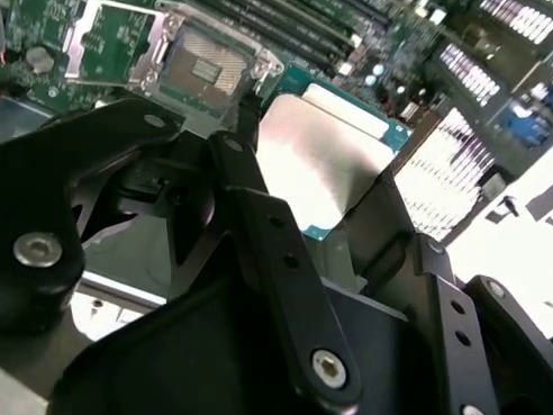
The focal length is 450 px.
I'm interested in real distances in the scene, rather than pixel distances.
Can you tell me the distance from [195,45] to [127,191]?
0.806 ft

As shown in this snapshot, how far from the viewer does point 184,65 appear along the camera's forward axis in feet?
1.07

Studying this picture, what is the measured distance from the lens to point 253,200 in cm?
9.1

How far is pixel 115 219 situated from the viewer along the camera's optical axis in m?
0.10

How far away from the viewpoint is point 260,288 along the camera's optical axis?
0.07m

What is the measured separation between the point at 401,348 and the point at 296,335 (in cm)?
2.8

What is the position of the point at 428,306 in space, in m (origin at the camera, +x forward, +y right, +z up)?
(0.094, 0.032, -0.020)

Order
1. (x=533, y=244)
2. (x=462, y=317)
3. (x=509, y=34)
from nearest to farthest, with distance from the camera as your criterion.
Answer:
(x=462, y=317), (x=509, y=34), (x=533, y=244)

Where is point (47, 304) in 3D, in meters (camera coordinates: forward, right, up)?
(0.062, -0.032, -0.014)

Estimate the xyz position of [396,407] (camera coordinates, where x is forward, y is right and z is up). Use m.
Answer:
(0.072, 0.019, -0.032)

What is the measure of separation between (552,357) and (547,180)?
0.475ft

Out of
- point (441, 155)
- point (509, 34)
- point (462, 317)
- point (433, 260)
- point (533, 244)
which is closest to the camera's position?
point (462, 317)

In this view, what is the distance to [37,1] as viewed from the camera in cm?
30.1

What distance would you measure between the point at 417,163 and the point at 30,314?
38.9 cm

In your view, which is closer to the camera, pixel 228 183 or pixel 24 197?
pixel 24 197

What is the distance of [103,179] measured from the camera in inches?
3.59

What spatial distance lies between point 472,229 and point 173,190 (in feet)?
0.60

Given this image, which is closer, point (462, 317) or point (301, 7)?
point (462, 317)

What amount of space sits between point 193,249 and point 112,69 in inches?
10.94

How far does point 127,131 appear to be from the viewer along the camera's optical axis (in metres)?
0.10

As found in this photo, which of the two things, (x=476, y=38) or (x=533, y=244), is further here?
(x=533, y=244)

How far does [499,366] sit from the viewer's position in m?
0.10

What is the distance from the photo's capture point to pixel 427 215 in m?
0.45
